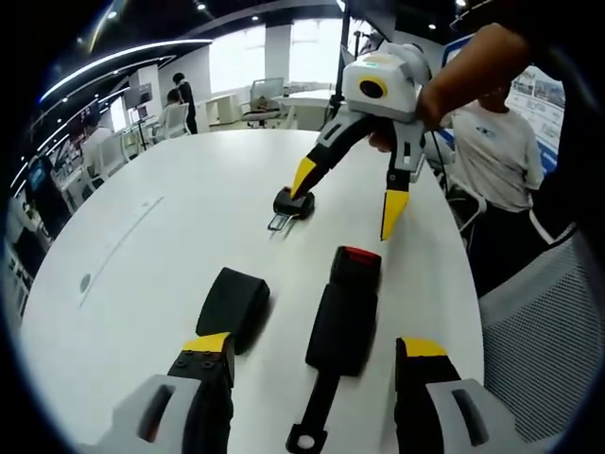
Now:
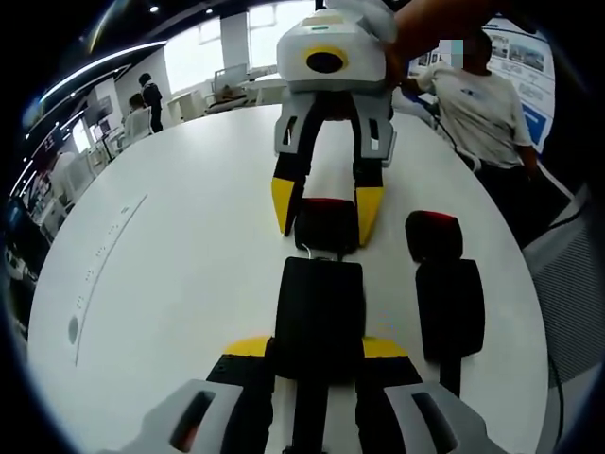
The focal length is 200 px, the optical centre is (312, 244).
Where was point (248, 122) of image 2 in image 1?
[258, 145]
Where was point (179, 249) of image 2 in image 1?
[175, 244]
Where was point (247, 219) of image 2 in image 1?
[223, 233]
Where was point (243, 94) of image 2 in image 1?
[276, 107]
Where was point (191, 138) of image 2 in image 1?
[210, 152]
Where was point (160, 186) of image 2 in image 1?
[174, 192]
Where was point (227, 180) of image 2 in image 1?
[221, 198]
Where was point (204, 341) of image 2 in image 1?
[171, 305]
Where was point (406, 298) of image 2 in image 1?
[309, 313]
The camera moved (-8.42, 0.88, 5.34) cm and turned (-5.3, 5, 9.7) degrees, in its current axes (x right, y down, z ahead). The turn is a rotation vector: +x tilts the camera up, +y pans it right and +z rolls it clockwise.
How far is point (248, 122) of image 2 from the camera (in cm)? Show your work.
In image 1: (258, 145)
Lens distortion: too large to triangulate
Estimated depth ~ 40.3 cm
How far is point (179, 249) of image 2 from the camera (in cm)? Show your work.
In image 1: (175, 244)
Lens distortion: too large to triangulate
Estimated depth ~ 17.5 cm
